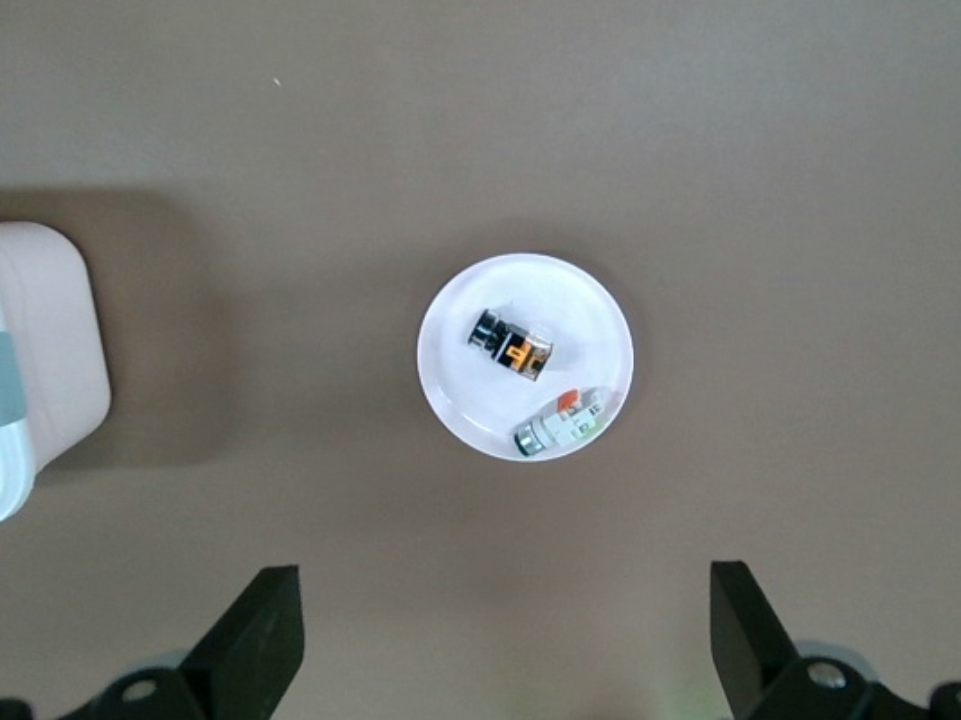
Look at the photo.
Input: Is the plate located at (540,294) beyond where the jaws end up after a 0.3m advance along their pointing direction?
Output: Yes
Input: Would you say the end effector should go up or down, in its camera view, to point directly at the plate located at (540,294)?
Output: Up
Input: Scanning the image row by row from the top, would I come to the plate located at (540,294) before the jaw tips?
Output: Yes
